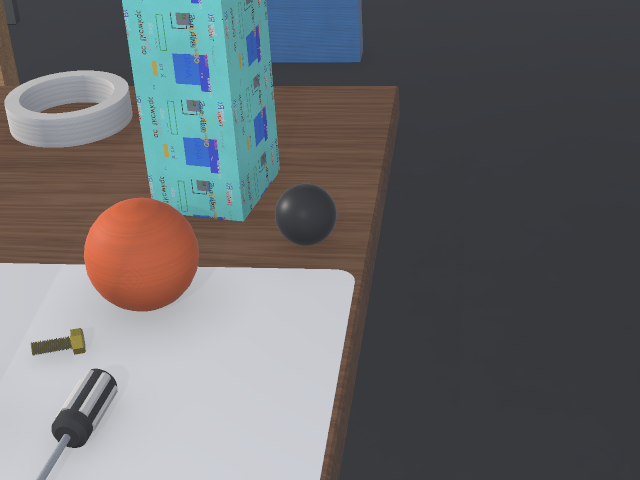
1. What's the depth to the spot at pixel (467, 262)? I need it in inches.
74.5
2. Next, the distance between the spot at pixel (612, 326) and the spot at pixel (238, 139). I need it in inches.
44.0
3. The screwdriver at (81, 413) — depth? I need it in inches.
22.1
